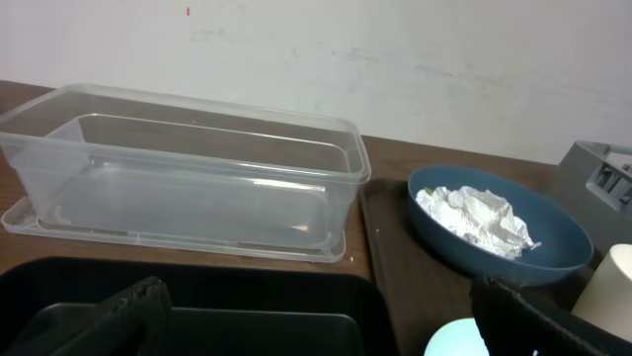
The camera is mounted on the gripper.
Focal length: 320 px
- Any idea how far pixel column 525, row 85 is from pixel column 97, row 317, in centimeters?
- 68.4 centimeters
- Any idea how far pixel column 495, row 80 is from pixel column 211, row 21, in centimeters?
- 49.1 centimeters
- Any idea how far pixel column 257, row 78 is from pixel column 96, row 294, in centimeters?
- 41.1 centimeters
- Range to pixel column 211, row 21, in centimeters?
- 50.5 centimeters
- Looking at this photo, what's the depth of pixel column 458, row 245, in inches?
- 12.3 inches
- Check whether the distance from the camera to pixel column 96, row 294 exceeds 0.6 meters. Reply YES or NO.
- NO
